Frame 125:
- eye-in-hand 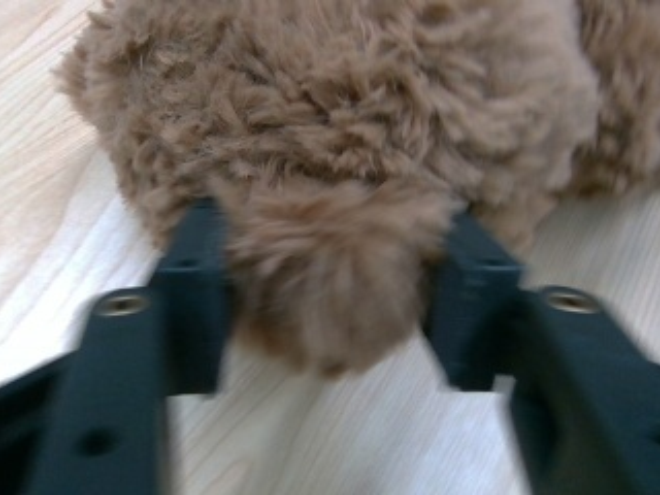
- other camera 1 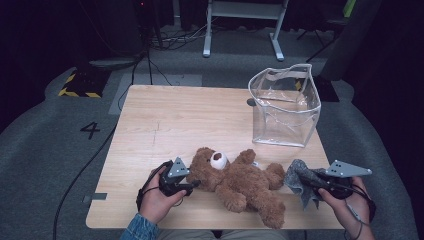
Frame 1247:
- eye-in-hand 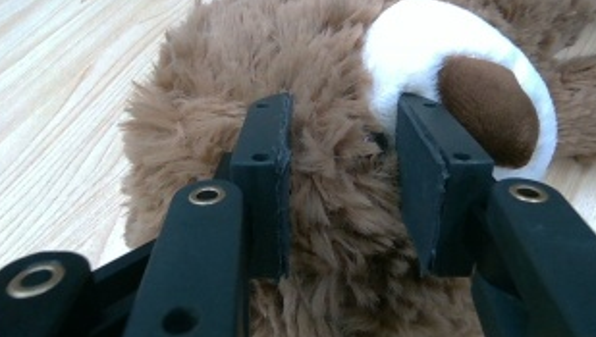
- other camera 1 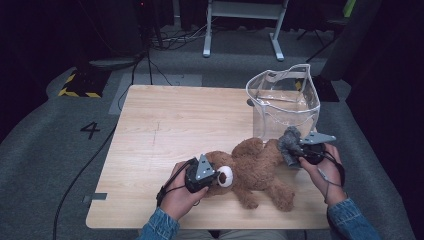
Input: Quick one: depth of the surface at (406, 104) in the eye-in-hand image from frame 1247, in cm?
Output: 10.2 cm
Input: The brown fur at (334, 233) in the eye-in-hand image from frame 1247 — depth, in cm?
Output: 9.9 cm
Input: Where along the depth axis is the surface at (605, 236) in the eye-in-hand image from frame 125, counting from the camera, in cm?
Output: 19.2 cm
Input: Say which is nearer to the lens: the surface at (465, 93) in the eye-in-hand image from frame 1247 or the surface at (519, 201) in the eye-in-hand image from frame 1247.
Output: The surface at (519, 201) in the eye-in-hand image from frame 1247
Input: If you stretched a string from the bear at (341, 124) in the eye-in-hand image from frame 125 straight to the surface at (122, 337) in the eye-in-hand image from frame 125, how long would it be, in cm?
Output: 6.2 cm
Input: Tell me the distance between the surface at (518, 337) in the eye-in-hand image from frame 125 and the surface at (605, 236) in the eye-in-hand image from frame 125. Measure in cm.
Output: 13.9 cm
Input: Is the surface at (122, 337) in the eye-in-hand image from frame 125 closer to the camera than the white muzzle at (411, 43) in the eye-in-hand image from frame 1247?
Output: Yes
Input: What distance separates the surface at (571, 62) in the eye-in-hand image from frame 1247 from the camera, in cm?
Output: 19.6 cm
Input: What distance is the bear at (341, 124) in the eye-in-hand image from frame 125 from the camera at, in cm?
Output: 9.9 cm
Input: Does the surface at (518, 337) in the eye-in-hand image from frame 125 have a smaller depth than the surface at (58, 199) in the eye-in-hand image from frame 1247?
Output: Yes
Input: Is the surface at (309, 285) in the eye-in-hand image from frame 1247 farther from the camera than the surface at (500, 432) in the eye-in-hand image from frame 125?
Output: No
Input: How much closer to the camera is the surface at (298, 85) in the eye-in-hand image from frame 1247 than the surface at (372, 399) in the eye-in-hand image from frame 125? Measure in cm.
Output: 3.9 cm
